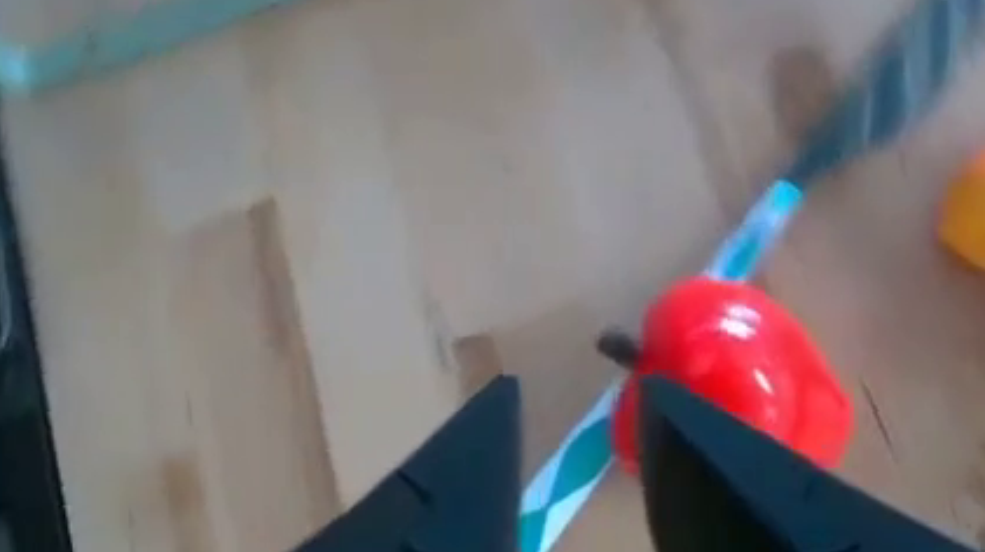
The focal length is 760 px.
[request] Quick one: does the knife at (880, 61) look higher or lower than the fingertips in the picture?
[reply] higher
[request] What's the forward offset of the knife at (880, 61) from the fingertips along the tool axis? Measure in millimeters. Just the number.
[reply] 109
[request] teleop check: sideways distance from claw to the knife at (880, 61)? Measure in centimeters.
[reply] right: 8.5
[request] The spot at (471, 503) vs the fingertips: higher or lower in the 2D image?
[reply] lower
